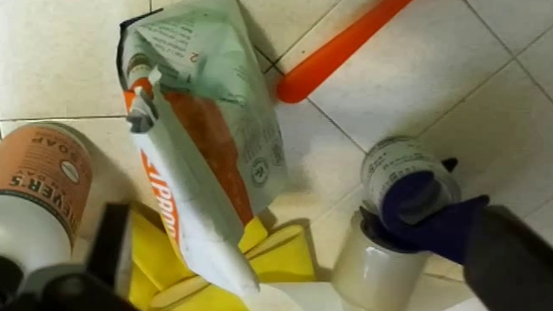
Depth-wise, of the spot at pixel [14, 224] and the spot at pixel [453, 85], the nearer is the spot at pixel [14, 224].
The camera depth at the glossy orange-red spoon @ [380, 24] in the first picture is 16 in.
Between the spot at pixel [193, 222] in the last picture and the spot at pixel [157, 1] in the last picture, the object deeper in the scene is the spot at pixel [157, 1] in the last picture.
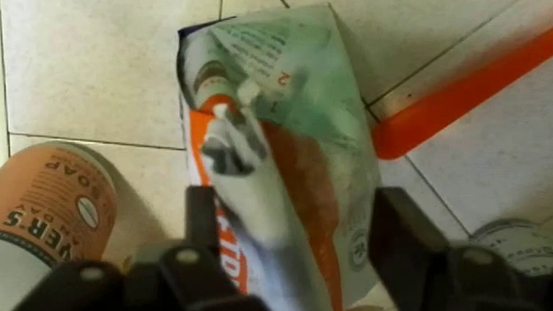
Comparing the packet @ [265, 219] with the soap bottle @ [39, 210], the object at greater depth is the soap bottle.
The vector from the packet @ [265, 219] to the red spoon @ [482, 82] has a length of 7 in.
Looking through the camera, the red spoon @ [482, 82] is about 12 in away.
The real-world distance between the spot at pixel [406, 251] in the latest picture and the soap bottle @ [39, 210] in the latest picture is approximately 6 in.
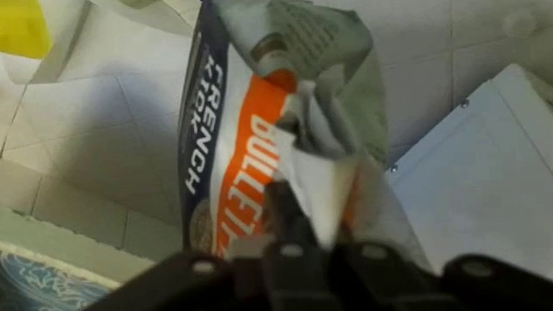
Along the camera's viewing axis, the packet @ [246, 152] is 7 in out.
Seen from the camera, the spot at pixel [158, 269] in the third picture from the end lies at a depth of 16 in.
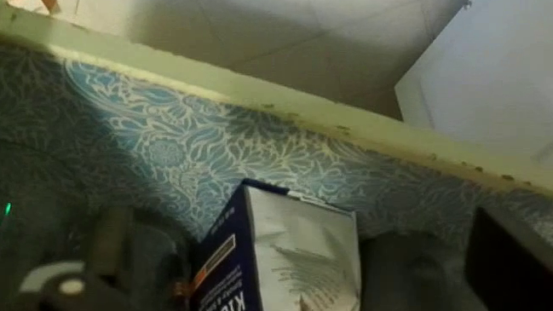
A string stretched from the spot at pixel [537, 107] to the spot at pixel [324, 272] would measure 13 in.
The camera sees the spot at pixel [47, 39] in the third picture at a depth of 21 in.
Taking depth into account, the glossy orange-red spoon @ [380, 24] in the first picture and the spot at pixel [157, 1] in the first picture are 5 in apart.
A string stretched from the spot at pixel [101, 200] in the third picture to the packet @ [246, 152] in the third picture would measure 23 in.
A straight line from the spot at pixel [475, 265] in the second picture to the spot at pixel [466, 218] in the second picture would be 9 in long.
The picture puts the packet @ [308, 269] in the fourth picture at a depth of 12 in.
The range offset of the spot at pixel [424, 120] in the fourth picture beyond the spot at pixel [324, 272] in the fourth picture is 15 in.
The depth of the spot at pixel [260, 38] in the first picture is 16 in.
